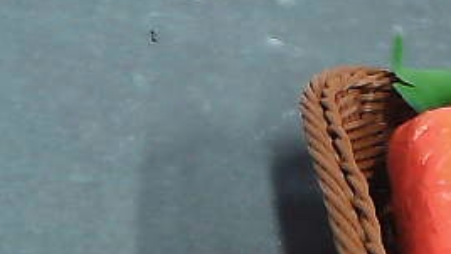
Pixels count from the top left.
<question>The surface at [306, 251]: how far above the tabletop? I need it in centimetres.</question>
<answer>0.0 cm</answer>
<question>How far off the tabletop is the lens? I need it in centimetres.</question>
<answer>21.4 cm</answer>
